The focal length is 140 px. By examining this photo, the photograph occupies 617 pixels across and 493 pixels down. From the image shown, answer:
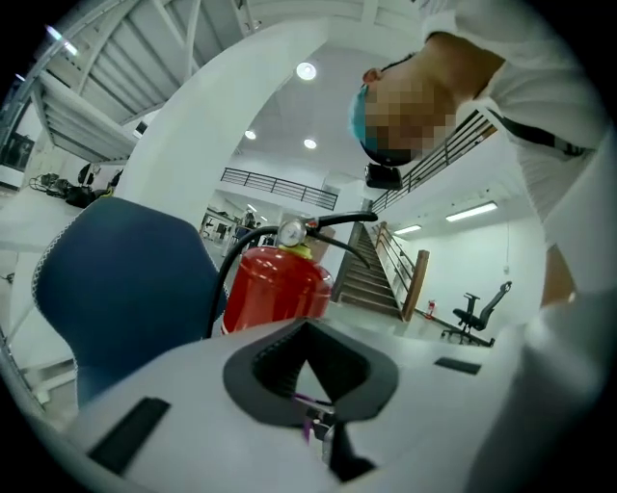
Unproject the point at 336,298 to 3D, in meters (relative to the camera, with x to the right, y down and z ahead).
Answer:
(0.435, 0.756, 2.003)

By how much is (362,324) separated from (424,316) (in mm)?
2515

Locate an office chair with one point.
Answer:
[471, 315]

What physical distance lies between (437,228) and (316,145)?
5425mm

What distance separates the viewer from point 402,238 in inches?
166.15

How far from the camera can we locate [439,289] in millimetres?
2525

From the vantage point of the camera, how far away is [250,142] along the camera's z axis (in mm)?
5850

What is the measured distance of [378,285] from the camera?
2573 mm

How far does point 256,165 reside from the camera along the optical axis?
6.257m

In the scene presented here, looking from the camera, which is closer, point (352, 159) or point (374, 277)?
point (374, 277)

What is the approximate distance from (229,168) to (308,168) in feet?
12.301

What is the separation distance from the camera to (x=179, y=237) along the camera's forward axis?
0.930 feet

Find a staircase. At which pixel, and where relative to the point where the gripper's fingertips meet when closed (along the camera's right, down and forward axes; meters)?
(371, 273), offset (1.365, 0.545, 2.785)

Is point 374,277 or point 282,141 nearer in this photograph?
point 374,277

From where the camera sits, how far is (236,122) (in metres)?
0.414

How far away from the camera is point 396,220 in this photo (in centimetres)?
371.4

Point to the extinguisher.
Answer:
(274, 288)

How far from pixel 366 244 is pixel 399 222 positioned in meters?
1.189

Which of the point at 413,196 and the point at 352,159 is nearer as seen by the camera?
the point at 413,196

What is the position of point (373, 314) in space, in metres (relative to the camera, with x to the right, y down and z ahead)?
(0.994, 1.025, 1.935)
